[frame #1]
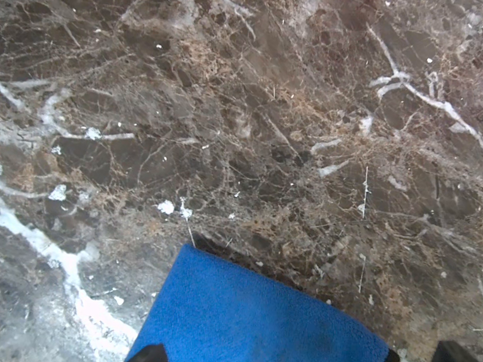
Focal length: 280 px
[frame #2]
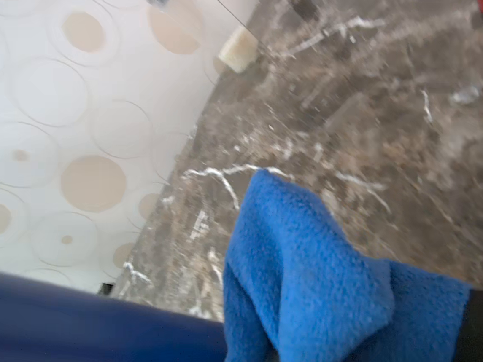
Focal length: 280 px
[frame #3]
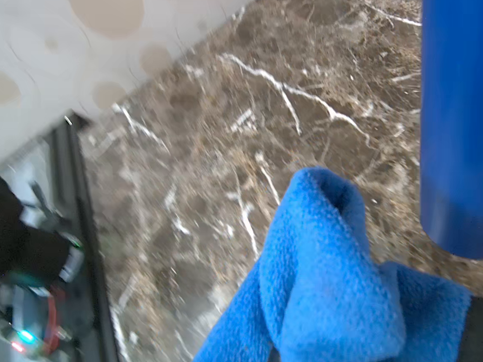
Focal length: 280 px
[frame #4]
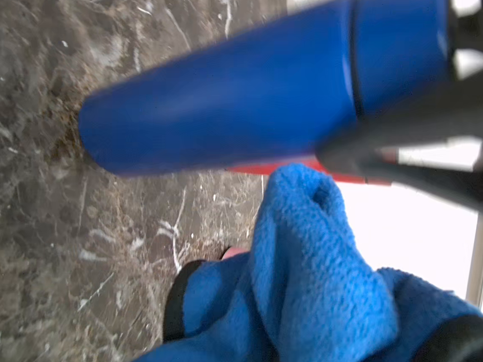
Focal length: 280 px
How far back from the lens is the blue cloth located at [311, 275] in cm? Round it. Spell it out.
seven centimetres
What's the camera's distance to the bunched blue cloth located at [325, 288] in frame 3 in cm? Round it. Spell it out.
seven centimetres
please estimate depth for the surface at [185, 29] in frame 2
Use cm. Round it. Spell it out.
forty-six centimetres
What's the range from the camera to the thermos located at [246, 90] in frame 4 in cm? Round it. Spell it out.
twelve centimetres
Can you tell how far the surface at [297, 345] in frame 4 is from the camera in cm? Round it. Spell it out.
seven centimetres
